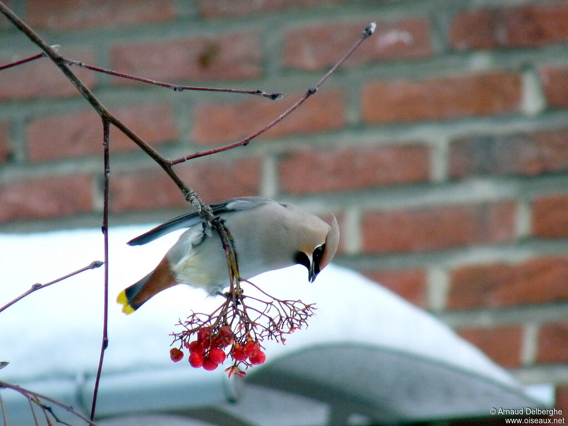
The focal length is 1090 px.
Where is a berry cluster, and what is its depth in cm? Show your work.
Position in the image: (216, 352)
Edge pixels: (172, 348), (264, 353)
Span in pixels = √((264 - 172)² + (353 - 348)²) = 92 px
Actual span ≈ 6.7 cm
Distance = focal length · actual span / span in pixels = 1090 · 6.7 / 92 = 79.4 cm
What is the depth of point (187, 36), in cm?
143.3
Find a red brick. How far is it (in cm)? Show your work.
Position in the image: (441, 97)
Edge pixels: (363, 104), (521, 90)
Span in pixels = √((521 - 363)² + (104 - 90)²) = 159 px
Actual span ≈ 20.5 cm
Distance = focal length · actual span / span in pixels = 1090 · 20.5 / 159 = 140.5 cm
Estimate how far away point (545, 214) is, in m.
1.407
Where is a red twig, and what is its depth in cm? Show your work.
Position in the image: (171, 85)
Edge pixels: (64, 60), (280, 97)
Span in pixels = √((280 - 64)² + (97 - 60)²) = 219 px
Actual span ≈ 14.4 cm
Distance = focal length · actual span / span in pixels = 1090 · 14.4 / 219 = 71.7 cm
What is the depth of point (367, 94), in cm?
141.8
